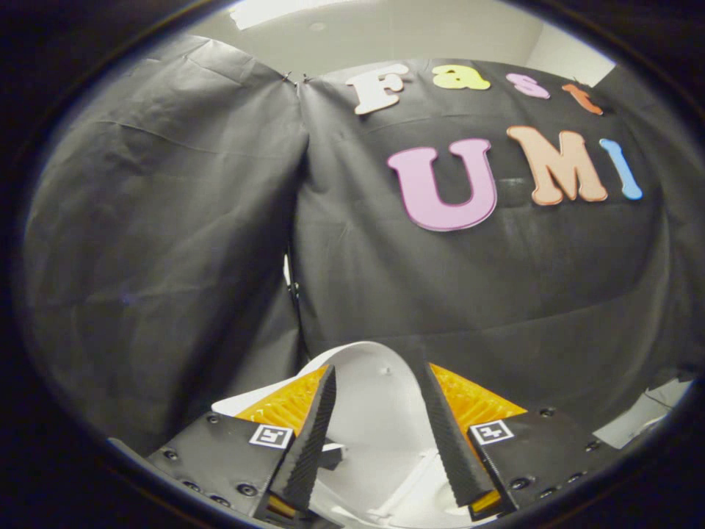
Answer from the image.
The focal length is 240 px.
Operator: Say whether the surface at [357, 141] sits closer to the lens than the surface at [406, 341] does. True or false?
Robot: false
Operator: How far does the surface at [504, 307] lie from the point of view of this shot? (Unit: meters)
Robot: 0.520 m
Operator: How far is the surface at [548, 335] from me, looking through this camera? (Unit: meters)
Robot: 0.466 m
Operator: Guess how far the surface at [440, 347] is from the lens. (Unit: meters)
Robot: 0.567 m
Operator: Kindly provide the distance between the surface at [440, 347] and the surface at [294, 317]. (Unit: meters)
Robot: 0.407 m
